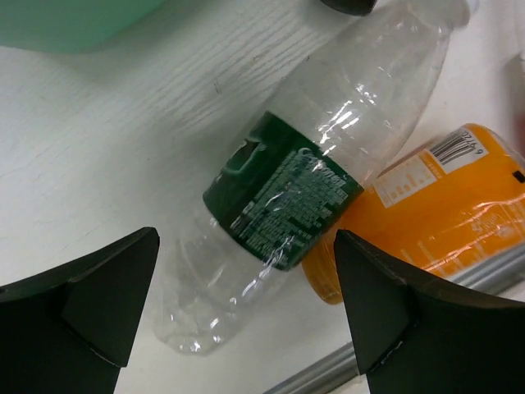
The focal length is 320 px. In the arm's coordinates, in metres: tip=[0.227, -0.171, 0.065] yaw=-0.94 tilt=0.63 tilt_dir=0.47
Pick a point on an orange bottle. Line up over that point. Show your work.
Orange bottle: pixel (444, 211)
Spot straight below the gripper: (244, 236)
Gap right in the image: about 0.090 m
Gap up in the image: about 0.012 m
Image right, in the arm's axes = (cos(yaw), sin(yaw)) = (cos(-0.94), sin(-0.94)) = (0.590, -0.808)
Image up, in the arm's axes = (-sin(yaw), cos(yaw)) = (0.808, 0.590)
Move = gap right * image right + gap up * image up = 0.090 * (0.590, -0.808) + 0.012 * (0.808, 0.590) = (0.063, -0.066) m
New position = tip + move = (0.227, -0.171) + (0.063, -0.066) = (0.290, -0.237) m
Length of the move = sqrt(0.063^2 + (-0.066)^2) = 0.091 m
Lined up before the move (within 0.02 m)? 0.091 >= 0.02, so no
